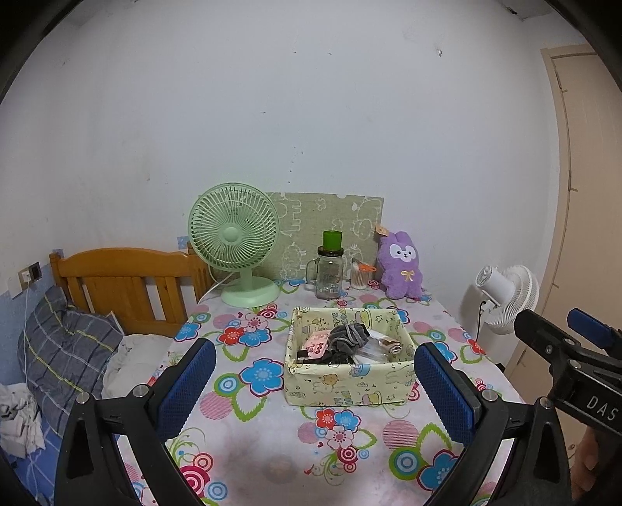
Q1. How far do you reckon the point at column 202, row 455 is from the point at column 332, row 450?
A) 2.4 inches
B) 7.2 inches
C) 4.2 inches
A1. B

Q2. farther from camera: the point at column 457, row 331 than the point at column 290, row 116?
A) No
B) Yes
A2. A

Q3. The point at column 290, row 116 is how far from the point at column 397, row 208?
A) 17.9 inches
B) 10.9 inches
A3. A

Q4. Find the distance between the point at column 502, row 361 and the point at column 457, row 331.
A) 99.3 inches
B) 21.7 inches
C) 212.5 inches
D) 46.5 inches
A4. D

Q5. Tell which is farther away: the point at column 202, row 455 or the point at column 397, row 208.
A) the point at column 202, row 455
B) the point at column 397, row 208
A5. B

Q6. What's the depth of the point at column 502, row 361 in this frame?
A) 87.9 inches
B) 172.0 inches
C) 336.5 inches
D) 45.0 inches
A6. D

